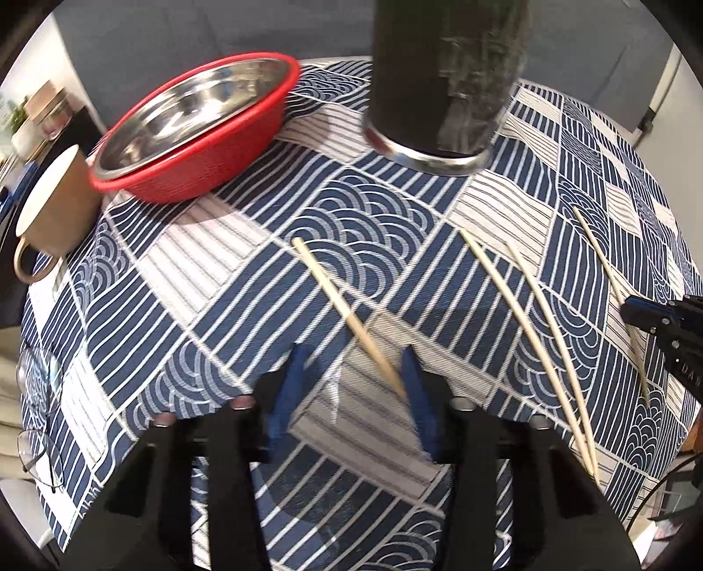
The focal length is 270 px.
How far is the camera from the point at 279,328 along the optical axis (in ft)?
0.43

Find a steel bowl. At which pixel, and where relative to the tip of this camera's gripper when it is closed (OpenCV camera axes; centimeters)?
(189,114), offset (-14.6, -19.3, 4.6)

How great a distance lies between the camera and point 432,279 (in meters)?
0.14

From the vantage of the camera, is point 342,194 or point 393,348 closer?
point 393,348

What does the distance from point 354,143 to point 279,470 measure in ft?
0.71

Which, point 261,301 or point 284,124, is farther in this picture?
point 284,124

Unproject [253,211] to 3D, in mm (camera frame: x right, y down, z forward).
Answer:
(-62, -49, 162)

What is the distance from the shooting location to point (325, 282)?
0.468 ft

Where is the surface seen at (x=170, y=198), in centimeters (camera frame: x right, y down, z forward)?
(-11.9, -5.9, 14.4)

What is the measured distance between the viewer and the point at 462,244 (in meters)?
0.15

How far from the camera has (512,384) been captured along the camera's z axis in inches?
4.72

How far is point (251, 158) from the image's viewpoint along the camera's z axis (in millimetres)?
161

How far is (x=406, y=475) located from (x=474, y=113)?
0.674 feet

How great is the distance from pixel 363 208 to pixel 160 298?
0.14 meters

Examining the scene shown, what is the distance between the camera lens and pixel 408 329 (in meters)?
0.13

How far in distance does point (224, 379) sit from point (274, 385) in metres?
0.05

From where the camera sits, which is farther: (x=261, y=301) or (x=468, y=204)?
(x=468, y=204)

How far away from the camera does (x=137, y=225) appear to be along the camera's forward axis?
0.16 metres
